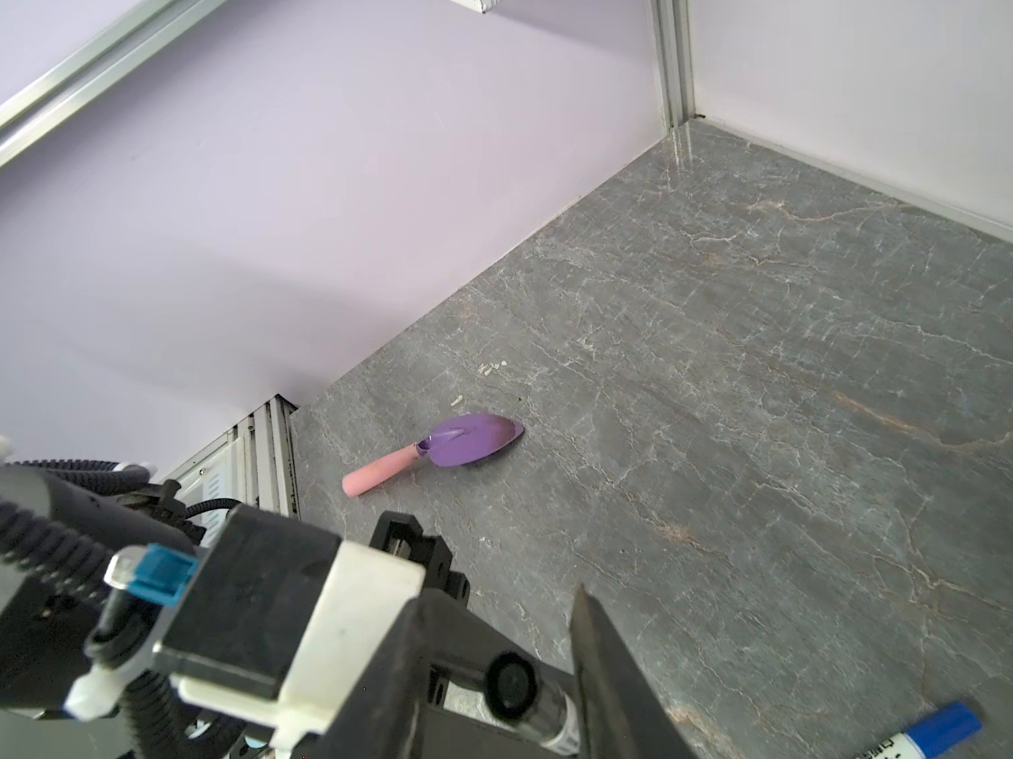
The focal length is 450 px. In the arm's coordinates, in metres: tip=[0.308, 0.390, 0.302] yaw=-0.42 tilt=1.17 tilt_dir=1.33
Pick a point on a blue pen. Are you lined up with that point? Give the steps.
Blue pen: pixel (911, 749)
Where the gripper would land, going straight down: (664, 703)
Error right in the image ≈ 0.126 m
Error up in the image ≈ -0.025 m
Image right, in the arm's axes = (cos(yaw), sin(yaw)) = (cos(-0.42), sin(-0.42)) = (0.913, -0.408)
Image up, in the arm's axes = (-sin(yaw), cos(yaw)) = (0.408, 0.913)
Move = error right × image right + error up × image up = 0.126 × (0.913, -0.408) + (-0.025) × (0.408, 0.913) = (0.105, -0.074) m
New position = tip + move = (0.308, 0.390) + (0.105, -0.074) = (0.413, 0.316) m
Distance to move = √(0.105² + (-0.074)²) = 0.128 m
Lined up (within 0.02 m)? 0.128 ≥ 0.02, so no
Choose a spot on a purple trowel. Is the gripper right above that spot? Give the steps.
Purple trowel: pixel (472, 436)
Where the gripper would land, going straight down: (664, 703)
Error right in the image ≈ -0.141 m
Error up in the image ≈ 0.217 m
Image right, in the arm's axes = (cos(yaw), sin(yaw)) = (cos(-0.42), sin(-0.42)) = (0.913, -0.408)
Image up, in the arm's axes = (-sin(yaw), cos(yaw)) = (0.408, 0.913)
Move = error right × image right + error up × image up = -0.141 × (0.913, -0.408) + 0.217 × (0.408, 0.913) = (-0.040, 0.256) m
New position = tip + move = (0.308, 0.390) + (-0.040, 0.256) = (0.268, 0.646) m
Distance to move = √((-0.040)² + 0.256²) = 0.259 m
Lined up (within 0.02 m)? 0.259 ≥ 0.02, so no
